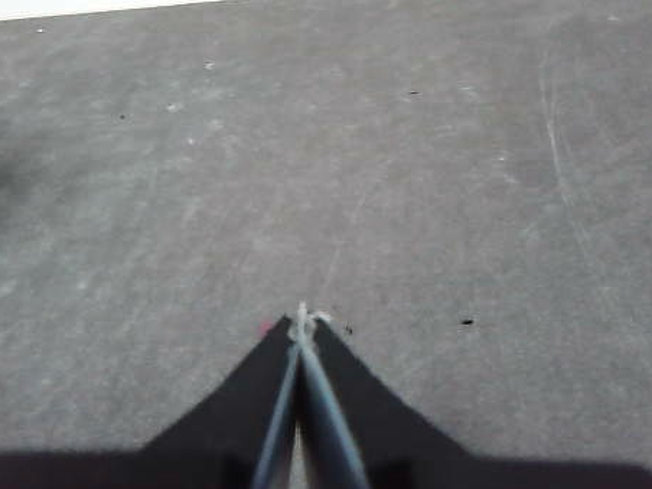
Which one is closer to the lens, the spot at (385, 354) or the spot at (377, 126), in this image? The spot at (385, 354)
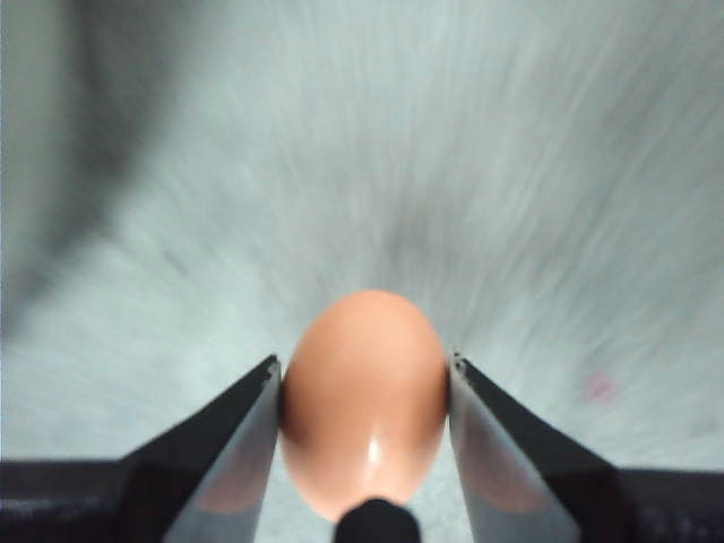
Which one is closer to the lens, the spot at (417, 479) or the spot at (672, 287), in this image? The spot at (417, 479)
